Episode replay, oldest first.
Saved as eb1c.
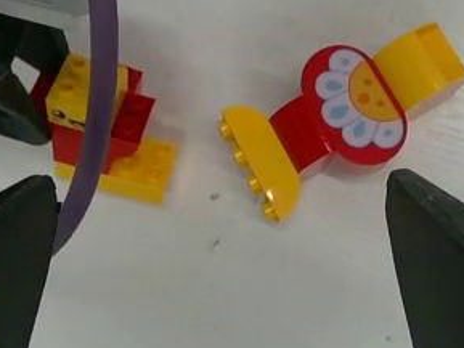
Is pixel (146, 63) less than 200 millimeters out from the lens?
no
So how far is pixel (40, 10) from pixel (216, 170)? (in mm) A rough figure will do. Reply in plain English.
Close to 193 millimeters.
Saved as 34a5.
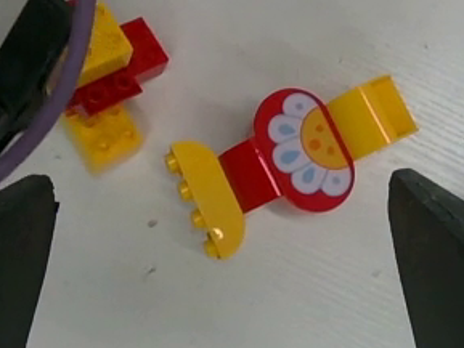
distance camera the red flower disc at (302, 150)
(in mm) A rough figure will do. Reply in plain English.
The depth is 308 millimeters.
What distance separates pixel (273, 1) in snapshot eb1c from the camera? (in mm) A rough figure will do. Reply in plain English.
The depth is 373 millimeters.
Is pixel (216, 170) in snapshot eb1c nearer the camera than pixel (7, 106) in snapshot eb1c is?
no
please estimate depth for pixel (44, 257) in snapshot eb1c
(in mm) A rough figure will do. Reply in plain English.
It's about 144 millimeters away.
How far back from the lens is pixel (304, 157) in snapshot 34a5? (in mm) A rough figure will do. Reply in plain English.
Pixel (304, 157) in snapshot 34a5 sits about 308 millimeters away.
